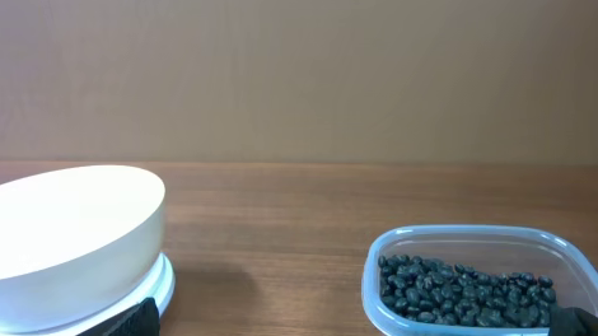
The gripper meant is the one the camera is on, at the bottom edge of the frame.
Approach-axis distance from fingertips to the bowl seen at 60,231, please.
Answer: The approach-axis offset between the TCP and the bowl seen at 60,231 is 24.7 cm.
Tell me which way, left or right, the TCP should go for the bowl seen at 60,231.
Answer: Relative to the end effector, the bowl seen at 60,231 falls on the left.
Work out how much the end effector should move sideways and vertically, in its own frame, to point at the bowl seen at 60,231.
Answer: To center the bowl seen at 60,231 on the tool axis, the gripper moves 27.8 cm left and 13.3 cm down.
